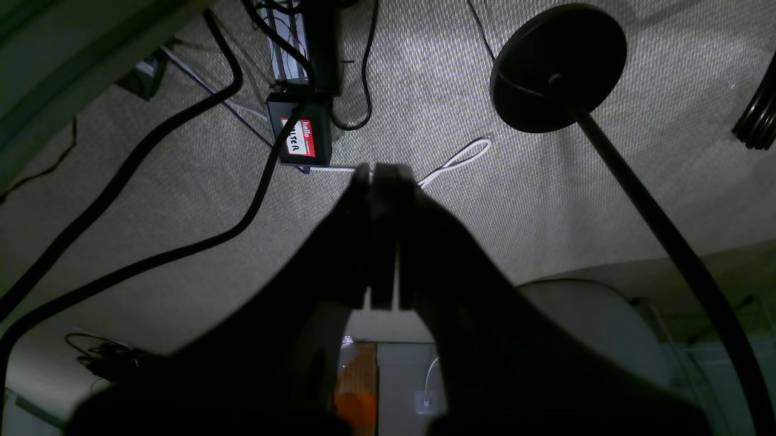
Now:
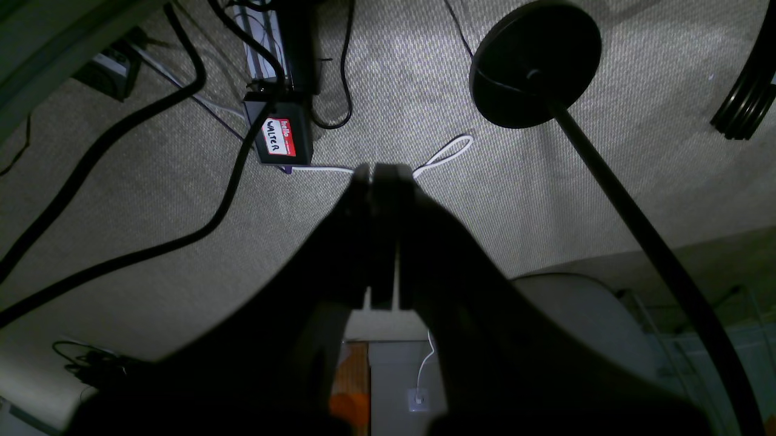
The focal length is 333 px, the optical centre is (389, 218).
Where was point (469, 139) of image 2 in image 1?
[487, 143]
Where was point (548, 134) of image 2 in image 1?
[567, 139]
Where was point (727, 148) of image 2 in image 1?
[747, 157]
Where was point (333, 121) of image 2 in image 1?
[352, 122]
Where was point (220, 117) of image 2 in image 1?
[242, 117]
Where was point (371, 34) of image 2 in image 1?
[394, 36]
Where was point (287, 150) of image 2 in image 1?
[307, 151]
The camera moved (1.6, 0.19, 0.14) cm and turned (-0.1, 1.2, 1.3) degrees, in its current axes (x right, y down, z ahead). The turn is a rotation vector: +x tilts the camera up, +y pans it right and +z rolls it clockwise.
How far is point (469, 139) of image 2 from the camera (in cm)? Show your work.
Same point in image 1: (487, 143)
Lens distortion: small
With the camera's turn undone = (487, 143) rotated by (0.1, -1.2, -1.3) degrees = (478, 141)
Parallax in x = 478 − 469 = 9 px, too small to triangulate
Estimated depth ≈ 59.9 cm
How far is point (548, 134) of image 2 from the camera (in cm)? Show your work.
Same point in image 1: (567, 139)
Lens distortion: small
With the camera's turn undone = (567, 139) rotated by (0.1, -1.2, -1.3) degrees = (556, 135)
Parallax in x = 556 − 548 = 8 px, too small to triangulate
Estimated depth ≈ 59.8 cm
